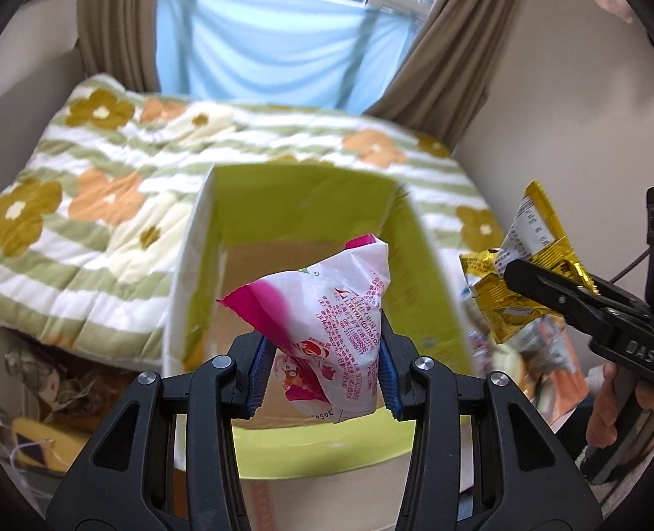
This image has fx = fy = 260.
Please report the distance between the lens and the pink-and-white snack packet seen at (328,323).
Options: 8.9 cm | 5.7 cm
8.9 cm

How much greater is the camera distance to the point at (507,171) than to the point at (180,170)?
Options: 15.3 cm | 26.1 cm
26.1 cm

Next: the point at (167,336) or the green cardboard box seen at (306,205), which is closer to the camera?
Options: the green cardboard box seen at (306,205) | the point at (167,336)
the point at (167,336)

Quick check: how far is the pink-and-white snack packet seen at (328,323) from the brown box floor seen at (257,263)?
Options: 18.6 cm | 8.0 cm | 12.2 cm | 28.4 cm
28.4 cm

